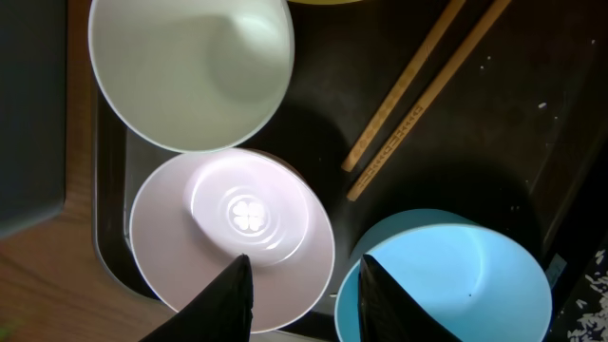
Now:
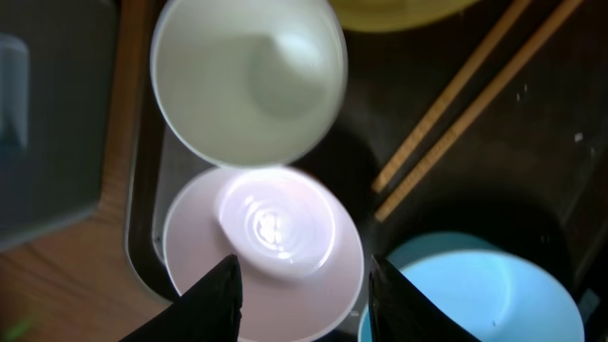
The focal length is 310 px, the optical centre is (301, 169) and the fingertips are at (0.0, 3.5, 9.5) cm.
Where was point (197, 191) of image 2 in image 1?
[162, 179]
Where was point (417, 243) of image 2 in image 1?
[391, 221]
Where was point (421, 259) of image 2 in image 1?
[395, 236]
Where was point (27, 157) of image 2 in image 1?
out of view
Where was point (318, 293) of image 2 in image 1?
[295, 277]
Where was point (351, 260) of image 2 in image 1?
[324, 243]
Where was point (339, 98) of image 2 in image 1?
[287, 72]
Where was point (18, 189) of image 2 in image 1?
out of view
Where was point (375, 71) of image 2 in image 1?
[337, 47]
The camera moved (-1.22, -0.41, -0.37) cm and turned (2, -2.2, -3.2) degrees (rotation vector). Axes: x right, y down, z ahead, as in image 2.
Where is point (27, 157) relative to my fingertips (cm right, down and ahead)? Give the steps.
Same point in image 1: out of view, so can't triangulate
Depth: about 17.5 cm
Right of the camera: about -15.7 cm
Down from the camera: about -0.7 cm
From the fingertips = (right, down, depth) - fingertips = (-15.7, -0.7, 17.5) - (0.0, 3.5, 9.5) = (-15.7, -4.2, 8.0) cm
Between the fingers? no
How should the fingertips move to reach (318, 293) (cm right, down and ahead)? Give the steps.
Same point in image 1: (295, 277)
Lens distortion: small
Corrected for the turn = (295, 277) rotated by (-2, 2.2, 3.2) degrees = (300, 289)
Parallax in x = 300 - 318 = -18 px
Pixels from centre = 300 - 301 = -1 px
Depth = (focal length * move right - pixels from centre * move ahead) / parallax = (310 * (-1.22) - (-1) * (-0.37)) / (-18) = (-378.2 - 0.37) / (-18) = -378.57 / (-18) = 21.0 cm
Right of the camera = (x - centre x) * depth / focal length = (318 - 301) * 21.0 / 310 = 1.2 cm
Down from the camera = (y - centre y) * depth / focal length = (293 - 169) * 21.0 / 310 = 8.4 cm
From the fingertips = (right, down, depth) - fingertips = (1.2, 8.4, 21.0) - (0.0, 3.5, 9.5) = (1.2, 4.9, 11.5) cm
Between the fingers? no
